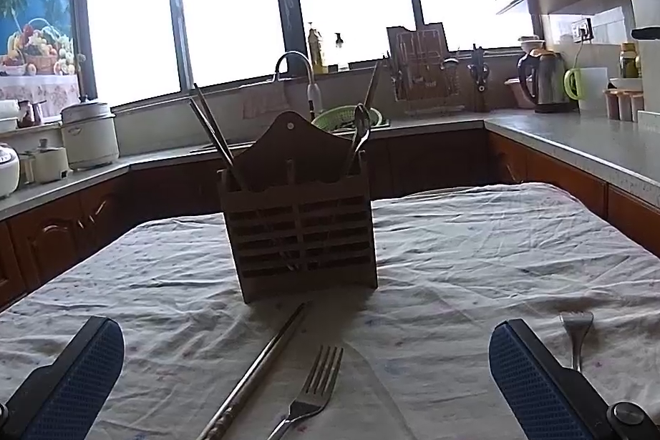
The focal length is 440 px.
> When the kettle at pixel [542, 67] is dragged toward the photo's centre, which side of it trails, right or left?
right
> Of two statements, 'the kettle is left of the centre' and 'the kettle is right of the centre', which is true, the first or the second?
the second
